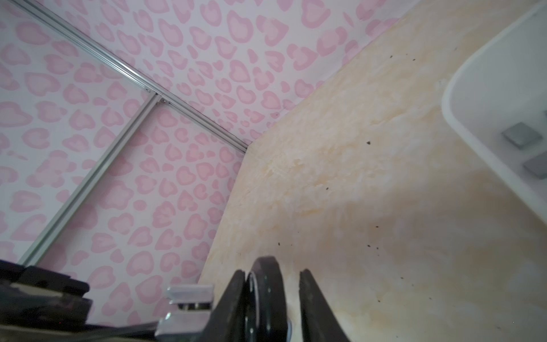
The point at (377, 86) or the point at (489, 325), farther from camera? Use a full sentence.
Checking the point at (377, 86) against the point at (489, 325), the farther from the camera turns out to be the point at (377, 86).
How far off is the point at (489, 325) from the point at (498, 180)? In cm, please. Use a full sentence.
The estimated distance from the point at (489, 325) to the point at (498, 180) is 10.3cm.
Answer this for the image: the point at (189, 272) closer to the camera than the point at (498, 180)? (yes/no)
no
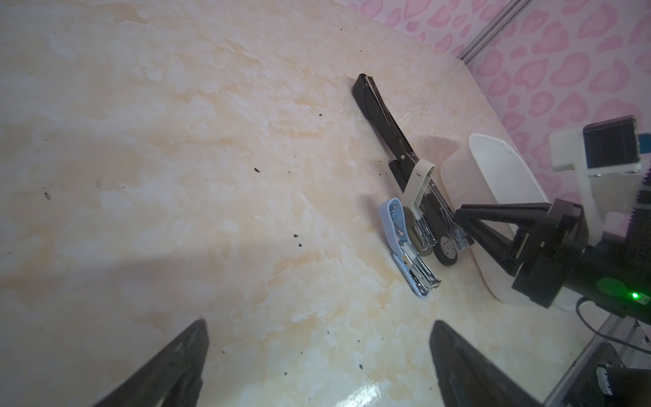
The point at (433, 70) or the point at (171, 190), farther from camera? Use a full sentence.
Checking the point at (433, 70) against the point at (171, 190), the farther from the camera turns out to be the point at (433, 70).
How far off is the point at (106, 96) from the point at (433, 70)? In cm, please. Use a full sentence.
The estimated distance from the point at (106, 96) to the point at (433, 70) is 65.6cm.
